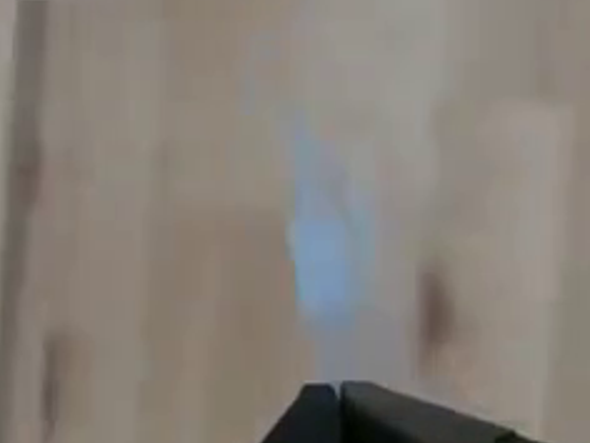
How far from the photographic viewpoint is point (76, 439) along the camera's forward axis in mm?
242

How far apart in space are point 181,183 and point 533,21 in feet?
0.416

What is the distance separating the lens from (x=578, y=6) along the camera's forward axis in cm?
27.5

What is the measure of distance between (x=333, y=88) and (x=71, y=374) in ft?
0.397

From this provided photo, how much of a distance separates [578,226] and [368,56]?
8.9cm

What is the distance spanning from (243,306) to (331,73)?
0.078 metres

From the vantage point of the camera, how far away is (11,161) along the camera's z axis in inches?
9.58

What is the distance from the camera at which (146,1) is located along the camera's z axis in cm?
25.2

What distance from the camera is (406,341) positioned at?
0.260 metres

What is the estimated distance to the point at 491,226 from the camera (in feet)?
0.875

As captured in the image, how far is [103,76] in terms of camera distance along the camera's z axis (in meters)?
0.249

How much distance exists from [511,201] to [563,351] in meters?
0.053

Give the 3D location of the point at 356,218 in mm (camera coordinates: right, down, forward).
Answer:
(19, 0, 259)

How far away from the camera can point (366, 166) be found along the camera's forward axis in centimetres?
26.1

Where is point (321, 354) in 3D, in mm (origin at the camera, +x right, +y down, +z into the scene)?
(8, 42, 256)

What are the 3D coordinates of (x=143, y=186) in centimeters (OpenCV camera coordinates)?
(-4.7, -1.0, 24.9)

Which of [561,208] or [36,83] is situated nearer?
[36,83]

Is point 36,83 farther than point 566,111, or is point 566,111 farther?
point 566,111

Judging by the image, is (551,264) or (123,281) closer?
(123,281)

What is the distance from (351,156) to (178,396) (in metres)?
0.093

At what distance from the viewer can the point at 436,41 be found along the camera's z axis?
0.266 m
